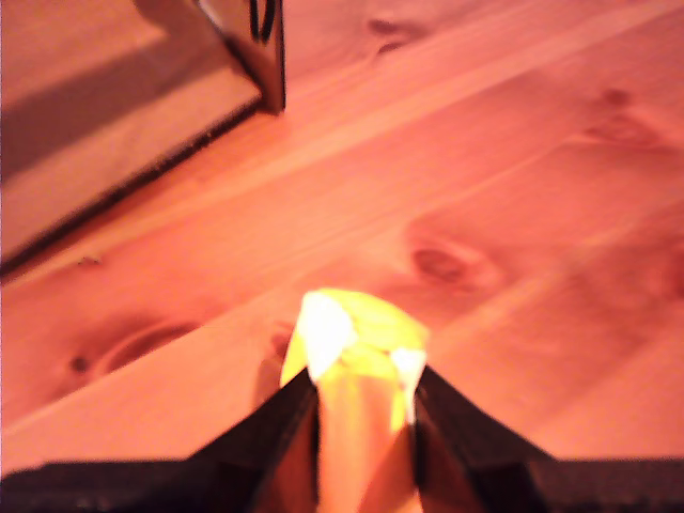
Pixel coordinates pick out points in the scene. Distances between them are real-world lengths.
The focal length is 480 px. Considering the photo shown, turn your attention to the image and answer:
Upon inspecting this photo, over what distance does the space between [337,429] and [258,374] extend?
0.074 meters

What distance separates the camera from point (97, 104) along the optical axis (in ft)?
0.620

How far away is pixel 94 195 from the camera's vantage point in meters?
0.186

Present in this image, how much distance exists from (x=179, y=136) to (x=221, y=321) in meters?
0.083

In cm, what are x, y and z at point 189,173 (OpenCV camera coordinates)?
(-6.6, -3.7, 20.6)

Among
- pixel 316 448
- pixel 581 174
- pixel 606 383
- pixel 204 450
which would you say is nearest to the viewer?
pixel 204 450

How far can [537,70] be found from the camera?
262 millimetres

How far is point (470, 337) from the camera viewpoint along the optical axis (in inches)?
7.07

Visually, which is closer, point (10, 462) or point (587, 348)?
point (10, 462)

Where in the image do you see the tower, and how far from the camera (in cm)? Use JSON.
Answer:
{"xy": [119, 97], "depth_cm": 19.2}

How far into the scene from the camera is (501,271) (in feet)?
0.640

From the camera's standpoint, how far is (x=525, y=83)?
25.5 centimetres

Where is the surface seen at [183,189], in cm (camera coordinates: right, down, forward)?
(-6.7, -3.0, 20.1)

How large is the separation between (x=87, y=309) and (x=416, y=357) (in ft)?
0.410

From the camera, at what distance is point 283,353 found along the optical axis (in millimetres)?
170

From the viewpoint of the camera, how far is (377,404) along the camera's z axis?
0.097 metres

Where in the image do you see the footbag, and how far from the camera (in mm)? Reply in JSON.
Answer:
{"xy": [359, 347], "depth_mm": 104}

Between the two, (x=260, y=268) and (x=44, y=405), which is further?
(x=260, y=268)

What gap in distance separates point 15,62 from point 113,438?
138 millimetres
